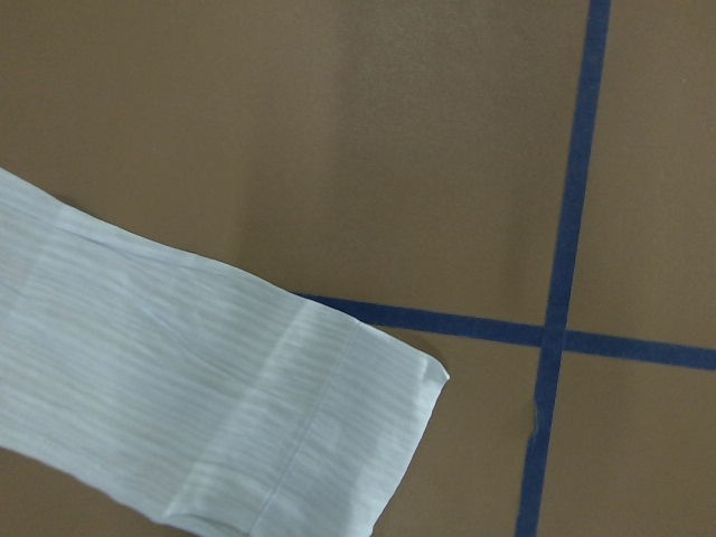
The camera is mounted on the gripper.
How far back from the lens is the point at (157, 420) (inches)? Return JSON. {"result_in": 9.7}
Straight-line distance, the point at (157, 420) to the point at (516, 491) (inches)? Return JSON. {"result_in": 6.8}
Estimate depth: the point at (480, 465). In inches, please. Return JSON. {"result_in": 9.5}
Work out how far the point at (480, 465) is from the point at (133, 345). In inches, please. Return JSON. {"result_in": 6.8}
